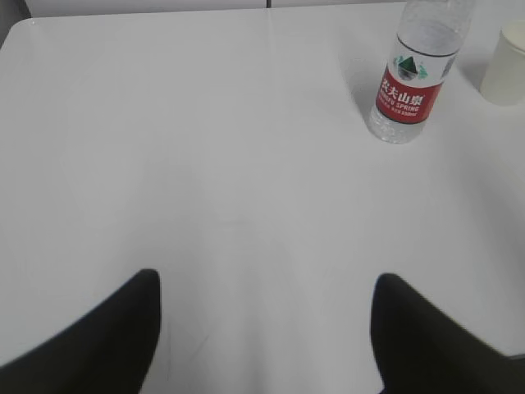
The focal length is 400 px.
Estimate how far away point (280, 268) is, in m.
0.361
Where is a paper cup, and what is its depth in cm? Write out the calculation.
Location: (506, 66)
Endpoints: (501, 29), (501, 105)
Span in the image = 105 − 29 = 76 px
Real span ≈ 8.8 cm
Distance from the camera = focal length × real span ÷ span in the image = 400 × 8.8 ÷ 76 = 46.3 cm
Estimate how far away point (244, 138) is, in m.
0.471
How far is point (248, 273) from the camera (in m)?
0.359
